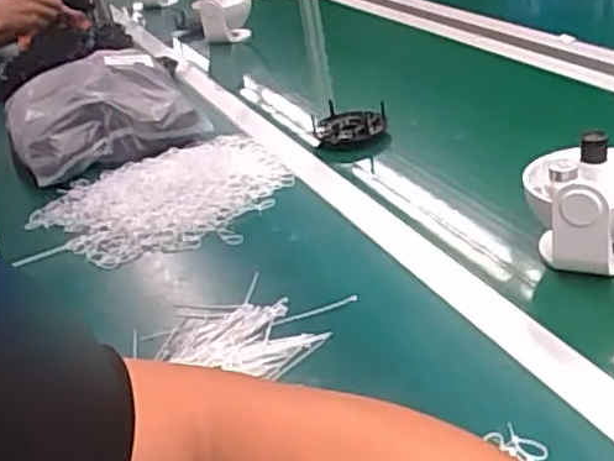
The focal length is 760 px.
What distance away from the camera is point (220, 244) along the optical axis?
807 mm

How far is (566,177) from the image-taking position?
60.9 cm

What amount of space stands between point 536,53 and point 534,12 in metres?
1.178

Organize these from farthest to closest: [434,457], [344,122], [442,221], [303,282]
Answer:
[344,122] > [442,221] > [303,282] > [434,457]

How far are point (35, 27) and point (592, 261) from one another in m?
1.152

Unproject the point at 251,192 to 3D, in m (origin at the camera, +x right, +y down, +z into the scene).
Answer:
(-0.063, -0.044, 0.881)

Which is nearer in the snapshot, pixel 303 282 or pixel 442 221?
pixel 303 282

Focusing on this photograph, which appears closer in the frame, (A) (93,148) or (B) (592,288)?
(B) (592,288)

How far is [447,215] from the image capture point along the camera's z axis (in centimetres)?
85.1

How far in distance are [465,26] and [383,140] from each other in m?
0.488

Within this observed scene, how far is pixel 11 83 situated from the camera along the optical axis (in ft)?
4.312

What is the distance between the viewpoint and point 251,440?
31.7cm

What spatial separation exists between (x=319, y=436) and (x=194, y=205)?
22.36 inches

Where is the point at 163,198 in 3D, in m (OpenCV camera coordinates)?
(-0.161, -0.037, 0.878)

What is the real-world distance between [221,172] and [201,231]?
0.373ft

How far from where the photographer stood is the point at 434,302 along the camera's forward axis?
64.0 cm

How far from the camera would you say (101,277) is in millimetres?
804

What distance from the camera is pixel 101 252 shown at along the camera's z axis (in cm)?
82.6

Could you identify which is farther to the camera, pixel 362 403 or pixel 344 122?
pixel 344 122

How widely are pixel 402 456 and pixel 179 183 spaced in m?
0.636

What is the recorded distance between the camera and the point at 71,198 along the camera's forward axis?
934mm

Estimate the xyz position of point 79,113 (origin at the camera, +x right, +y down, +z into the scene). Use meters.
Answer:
(-0.294, -0.153, 1.010)

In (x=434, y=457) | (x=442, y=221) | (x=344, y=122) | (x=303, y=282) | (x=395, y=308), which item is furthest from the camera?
(x=344, y=122)
